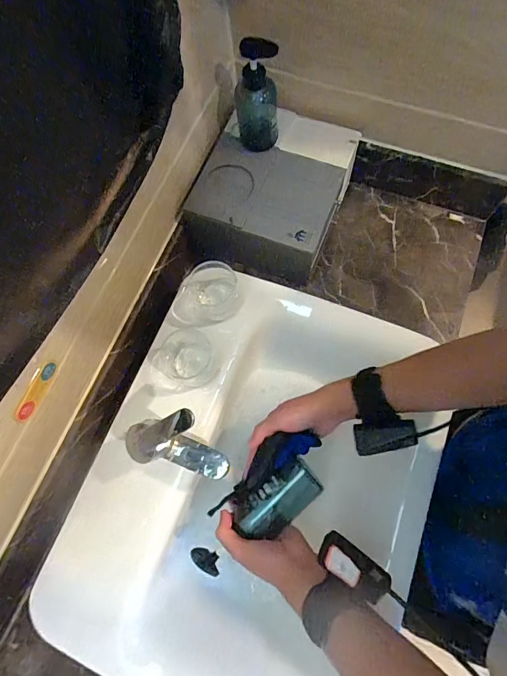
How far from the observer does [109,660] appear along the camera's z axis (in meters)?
0.511

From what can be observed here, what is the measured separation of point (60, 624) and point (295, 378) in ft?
1.436

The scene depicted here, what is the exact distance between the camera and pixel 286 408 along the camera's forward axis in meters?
0.505

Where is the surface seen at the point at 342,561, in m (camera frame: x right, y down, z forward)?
(0.090, 0.223, 0.416)

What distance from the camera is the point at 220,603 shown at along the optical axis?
0.564 meters

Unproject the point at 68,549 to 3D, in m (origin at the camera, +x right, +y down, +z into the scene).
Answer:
(-0.239, 0.271, 0.545)

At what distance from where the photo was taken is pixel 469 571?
49.3cm

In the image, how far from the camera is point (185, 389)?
58.9 centimetres

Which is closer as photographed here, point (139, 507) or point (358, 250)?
point (139, 507)

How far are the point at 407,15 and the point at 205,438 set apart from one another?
589 millimetres

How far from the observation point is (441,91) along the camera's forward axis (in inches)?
21.99

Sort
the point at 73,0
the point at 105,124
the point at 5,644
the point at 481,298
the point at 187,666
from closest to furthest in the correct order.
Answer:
the point at 73,0, the point at 105,124, the point at 187,666, the point at 5,644, the point at 481,298

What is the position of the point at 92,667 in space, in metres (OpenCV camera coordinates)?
(-0.189, 0.387, 0.506)

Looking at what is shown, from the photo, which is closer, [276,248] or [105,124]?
[105,124]

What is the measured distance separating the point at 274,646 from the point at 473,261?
2.217 ft

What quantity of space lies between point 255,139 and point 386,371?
1.499 ft

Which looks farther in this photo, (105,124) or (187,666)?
(187,666)

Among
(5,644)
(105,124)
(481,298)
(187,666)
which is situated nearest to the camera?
(105,124)

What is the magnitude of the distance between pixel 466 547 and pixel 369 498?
122 mm

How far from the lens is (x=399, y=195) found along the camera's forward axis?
0.744 meters

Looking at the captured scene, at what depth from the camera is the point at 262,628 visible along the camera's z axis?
555 mm

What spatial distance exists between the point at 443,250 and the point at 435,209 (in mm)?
86

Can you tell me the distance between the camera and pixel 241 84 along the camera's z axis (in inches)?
23.17
